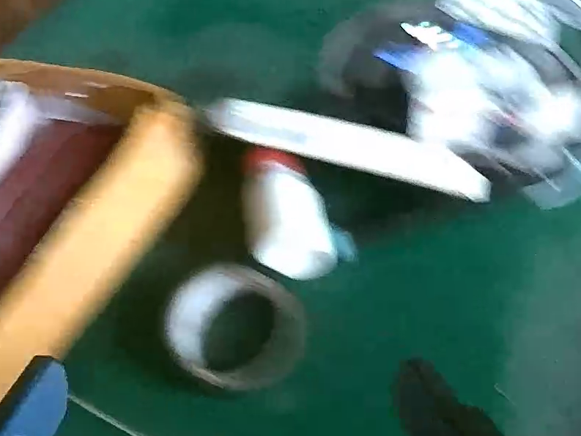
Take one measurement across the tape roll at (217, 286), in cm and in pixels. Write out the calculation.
Physical size ≈ 6.0 cm
Opposite edges: (174, 294), (294, 364)
Size in the image = √((294 - 174)² + (364 - 294)²) = 139 px
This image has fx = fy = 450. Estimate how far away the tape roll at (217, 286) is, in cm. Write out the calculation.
Depth = focal length × physical size / size in the image = 450 × 6.0 / 139 = 19.4 cm
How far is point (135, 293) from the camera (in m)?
0.223
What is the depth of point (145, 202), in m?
0.226
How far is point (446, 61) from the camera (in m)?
0.210
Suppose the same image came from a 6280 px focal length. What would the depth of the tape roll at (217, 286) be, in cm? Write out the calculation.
Depth = focal length × physical size / size in the image = 6280 × 6.0 / 139 = 271.1 cm
